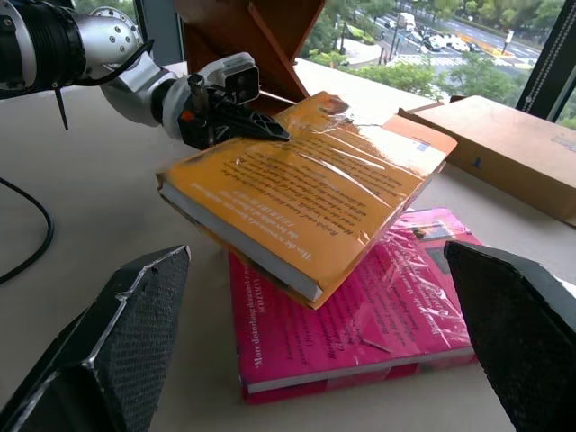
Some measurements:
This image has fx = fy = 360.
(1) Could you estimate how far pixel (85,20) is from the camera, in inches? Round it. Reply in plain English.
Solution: Pixel (85,20) appears at a camera distance of 12 inches.
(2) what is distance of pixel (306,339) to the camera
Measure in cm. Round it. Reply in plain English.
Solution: Looking through the camera, pixel (306,339) is about 23 centimeters away.
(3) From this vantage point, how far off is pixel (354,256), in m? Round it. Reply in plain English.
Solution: The camera sees pixel (354,256) at a depth of 0.20 meters.
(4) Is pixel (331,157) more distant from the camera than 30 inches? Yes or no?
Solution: No
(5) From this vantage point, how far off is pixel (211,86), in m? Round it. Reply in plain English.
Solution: In this image, the depth of pixel (211,86) is roughly 0.33 meters.
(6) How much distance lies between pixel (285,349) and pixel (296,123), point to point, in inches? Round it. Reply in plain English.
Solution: The direct distance between pixel (285,349) and pixel (296,123) works out to 8 inches.
